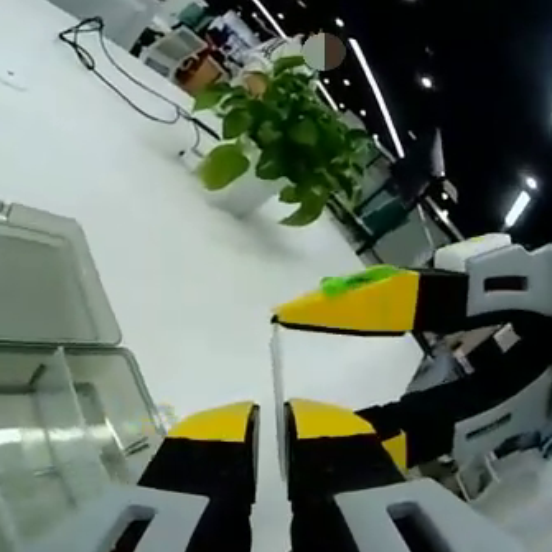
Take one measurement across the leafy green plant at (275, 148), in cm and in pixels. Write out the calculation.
True size ≈ 26.8 cm
Endpoints: (202, 177), (342, 123)
Size in the image = sqrt((342 - 202)^2 + (177 - 123)^2) = 150 px
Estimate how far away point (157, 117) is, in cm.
69.8
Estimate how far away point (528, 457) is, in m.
1.67
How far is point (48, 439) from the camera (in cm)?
14.9
